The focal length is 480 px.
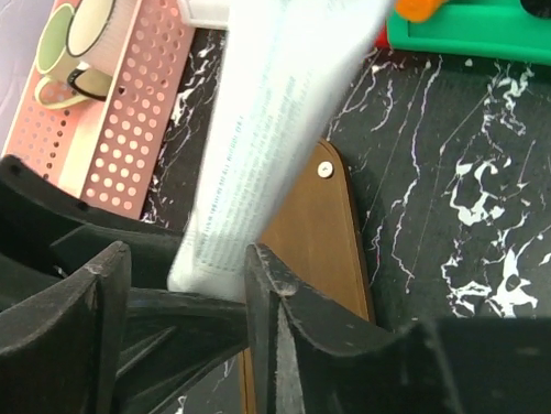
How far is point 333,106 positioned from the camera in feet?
0.46

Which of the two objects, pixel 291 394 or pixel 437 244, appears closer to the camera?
pixel 291 394

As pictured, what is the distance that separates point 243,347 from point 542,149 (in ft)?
0.71

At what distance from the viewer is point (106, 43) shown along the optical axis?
44.9 centimetres

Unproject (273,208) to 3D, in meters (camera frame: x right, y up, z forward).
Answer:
(-0.001, -0.001, 0.157)

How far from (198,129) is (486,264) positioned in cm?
28.8

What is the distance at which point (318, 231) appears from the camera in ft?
1.09

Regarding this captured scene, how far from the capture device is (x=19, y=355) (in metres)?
0.06

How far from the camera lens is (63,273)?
196 millimetres

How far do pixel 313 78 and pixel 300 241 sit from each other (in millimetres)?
213

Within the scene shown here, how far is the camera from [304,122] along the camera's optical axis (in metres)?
0.14

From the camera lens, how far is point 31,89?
55.7 centimetres

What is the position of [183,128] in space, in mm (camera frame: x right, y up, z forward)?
(-97, 82, 486)

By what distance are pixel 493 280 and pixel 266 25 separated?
0.22 meters

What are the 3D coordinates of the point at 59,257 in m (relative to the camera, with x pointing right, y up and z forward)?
(-0.091, -0.021, 0.192)

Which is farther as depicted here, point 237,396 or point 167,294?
point 237,396

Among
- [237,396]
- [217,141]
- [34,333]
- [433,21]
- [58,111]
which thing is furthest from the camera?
[58,111]

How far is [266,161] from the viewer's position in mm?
145

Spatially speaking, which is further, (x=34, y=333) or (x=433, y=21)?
(x=433, y=21)

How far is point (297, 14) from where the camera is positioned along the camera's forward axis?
0.412 feet

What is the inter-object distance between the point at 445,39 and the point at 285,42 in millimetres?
212

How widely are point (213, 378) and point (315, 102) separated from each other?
0.30m

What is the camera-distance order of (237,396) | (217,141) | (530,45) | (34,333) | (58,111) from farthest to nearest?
1. (58,111)
2. (237,396)
3. (530,45)
4. (217,141)
5. (34,333)
